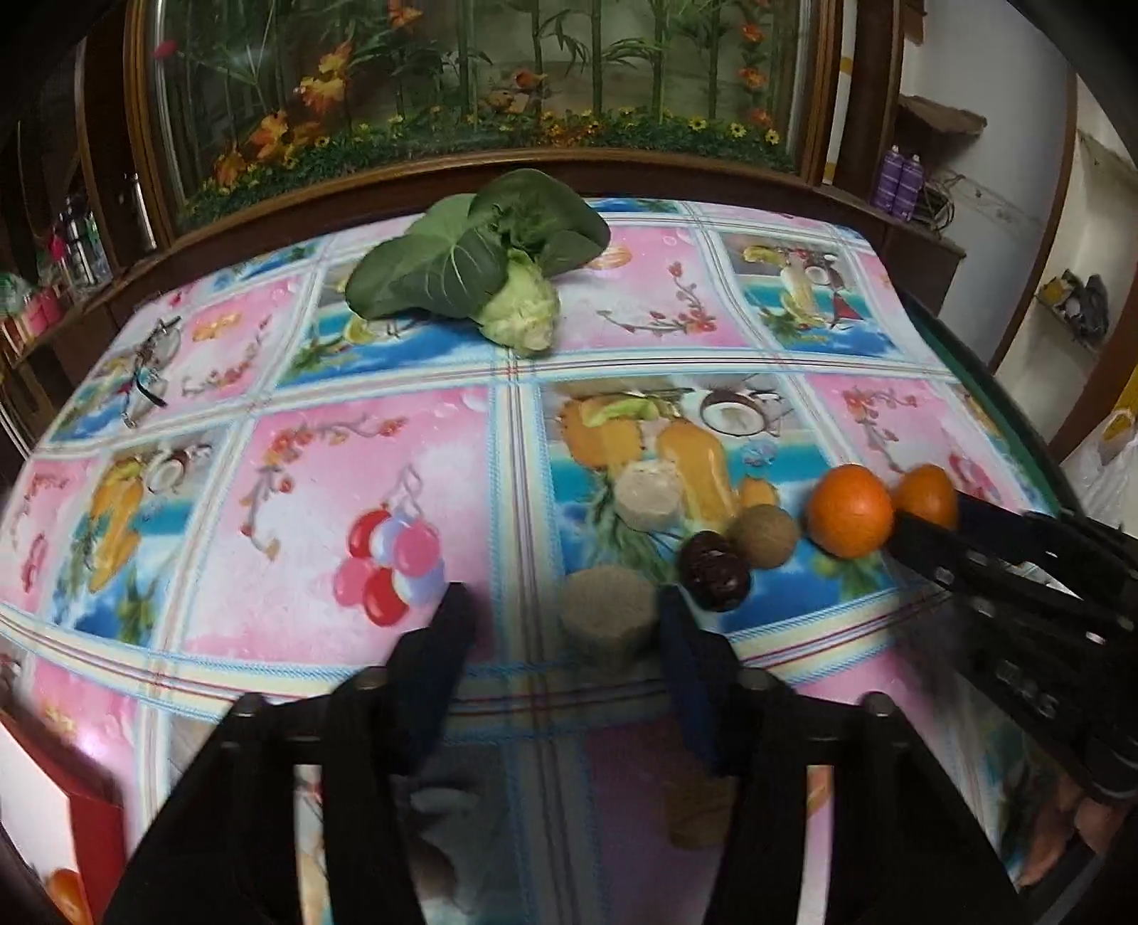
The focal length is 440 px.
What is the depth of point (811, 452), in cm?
16.5
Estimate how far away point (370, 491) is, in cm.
14.8
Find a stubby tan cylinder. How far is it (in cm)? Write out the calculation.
Position in the image: (607, 615)
Edges: (558, 612), (657, 612)
Span in pixels = 657 - 558 = 99 px
Actual span ≈ 2.5 cm
Distance from the camera = focal length * actual span / span in pixels = 440 * 2.5 / 99 = 11.1 cm
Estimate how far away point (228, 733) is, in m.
0.053
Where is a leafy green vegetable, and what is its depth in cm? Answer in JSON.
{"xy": [490, 263], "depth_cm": 17.4}
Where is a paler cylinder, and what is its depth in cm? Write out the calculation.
Position in the image: (649, 494)
Edges: (645, 461), (652, 532)
Span in pixels = sqrt((652 - 645)^2 + (532 - 461)^2) = 71 px
Actual span ≈ 2.3 cm
Distance from the camera = focal length * actual span / span in pixels = 440 * 2.3 / 71 = 14.3 cm
